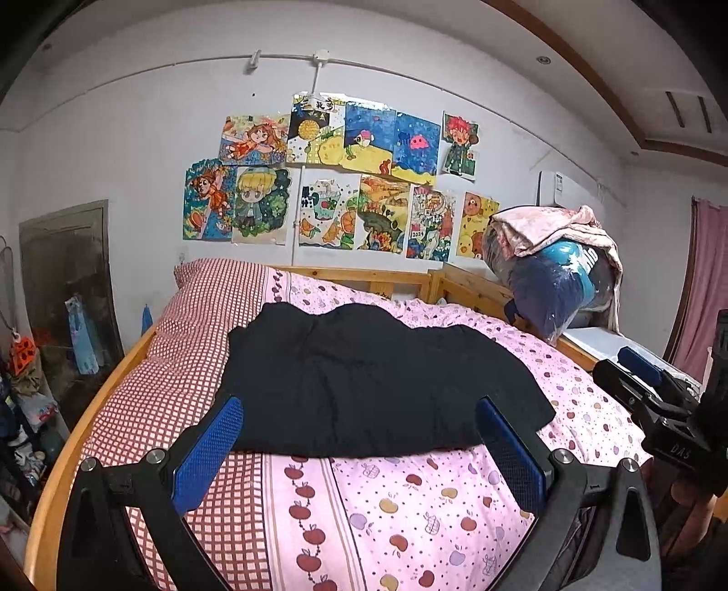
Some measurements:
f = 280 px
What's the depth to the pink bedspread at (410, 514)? 223 mm from the camera.
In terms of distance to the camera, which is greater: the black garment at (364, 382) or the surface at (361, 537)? The black garment at (364, 382) is farther.
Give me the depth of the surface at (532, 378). Depth: 388 mm.
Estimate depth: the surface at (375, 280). The camera is 1343 mm from the surface at (375, 280).
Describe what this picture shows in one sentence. A gripper with blue-padded fingers is held over a bed with a pink patterned cover and a dark piece of fabric lying on it, in a room with colourful drawings on the wall.
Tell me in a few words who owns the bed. Can't tell from the photo.
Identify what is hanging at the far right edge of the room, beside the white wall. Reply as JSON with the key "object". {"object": "pink curtain"}
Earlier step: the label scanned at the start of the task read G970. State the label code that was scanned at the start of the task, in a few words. G970
